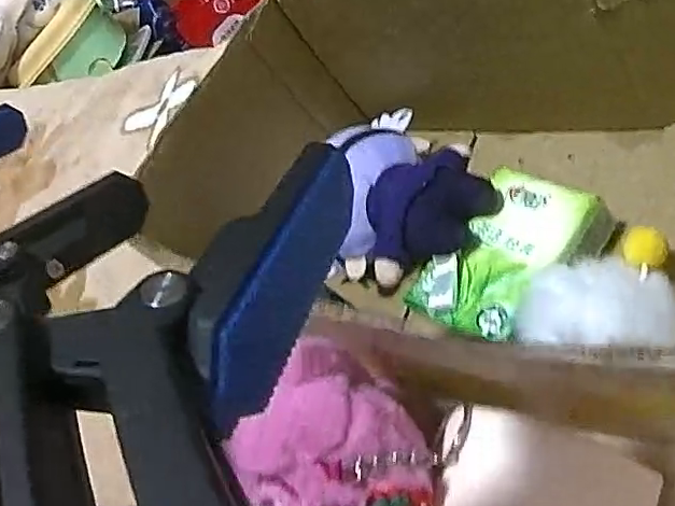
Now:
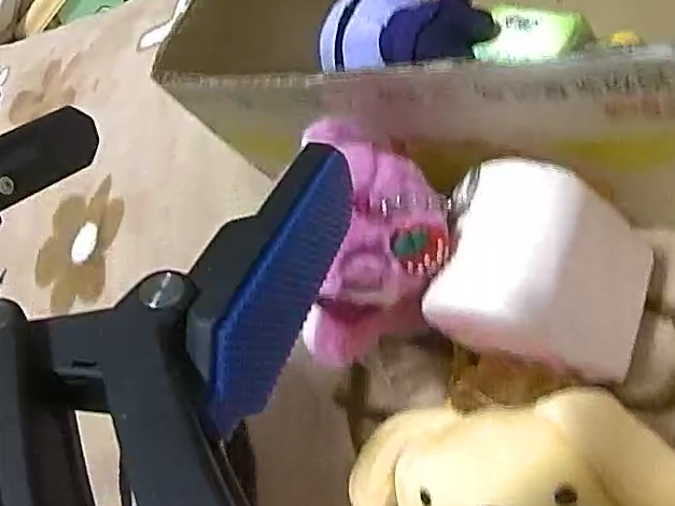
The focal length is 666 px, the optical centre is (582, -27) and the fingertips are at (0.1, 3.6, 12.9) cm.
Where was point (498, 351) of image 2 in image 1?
out of view
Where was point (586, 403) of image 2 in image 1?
out of view
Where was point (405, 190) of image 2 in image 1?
[384, 444]
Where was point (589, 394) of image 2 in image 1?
out of view
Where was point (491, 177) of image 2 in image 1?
[483, 430]
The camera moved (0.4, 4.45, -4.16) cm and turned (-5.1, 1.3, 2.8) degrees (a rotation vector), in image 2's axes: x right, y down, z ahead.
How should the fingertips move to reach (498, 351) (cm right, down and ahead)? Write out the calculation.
Same point in image 1: out of view, so can't triangulate
Depth ≈ 18.4 cm
Right of the camera ≈ -2.6 cm
Down from the camera ≈ 11.9 cm
Offset = (right, down, depth) − fingertips = (-2.6, 11.9, 18.4) − (0.1, 3.6, 12.9) = (-2.7, 8.3, 5.5) cm
If I closed now, would that point be between the fingertips? no
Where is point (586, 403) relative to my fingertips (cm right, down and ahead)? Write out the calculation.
Same point in image 1: out of view, so can't triangulate
Depth ≈ 16.8 cm
Right of the camera ≈ 0.1 cm
Down from the camera ≈ 12.8 cm
Offset = (right, down, depth) − fingertips = (0.1, 12.8, 16.8) − (0.1, 3.6, 12.9) = (0.0, 9.2, 3.9) cm
If I closed now, would that point be between the fingertips? no
